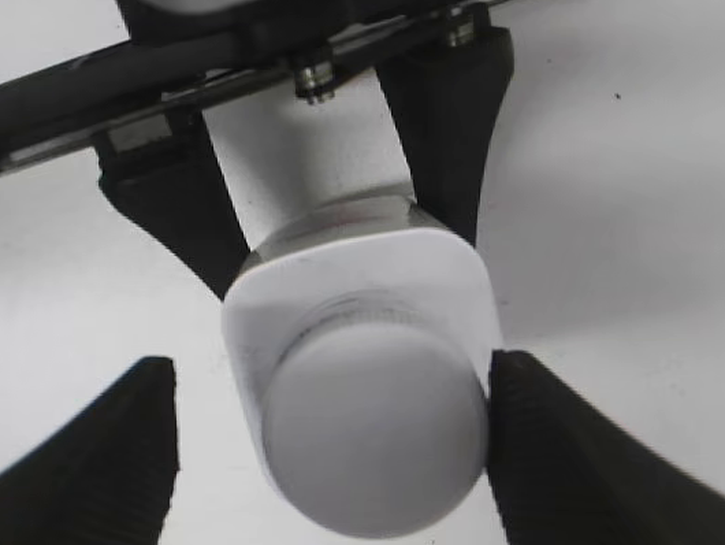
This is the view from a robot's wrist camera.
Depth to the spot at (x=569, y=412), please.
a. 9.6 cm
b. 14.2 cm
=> a
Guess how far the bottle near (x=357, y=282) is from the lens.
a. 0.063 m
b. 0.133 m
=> b
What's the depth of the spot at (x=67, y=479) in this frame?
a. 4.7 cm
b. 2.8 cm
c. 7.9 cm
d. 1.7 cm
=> c
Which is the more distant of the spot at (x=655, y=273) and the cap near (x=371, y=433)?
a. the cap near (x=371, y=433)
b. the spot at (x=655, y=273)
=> b
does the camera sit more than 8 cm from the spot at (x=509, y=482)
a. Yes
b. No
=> a
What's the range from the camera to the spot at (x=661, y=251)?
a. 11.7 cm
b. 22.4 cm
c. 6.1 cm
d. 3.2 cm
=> b
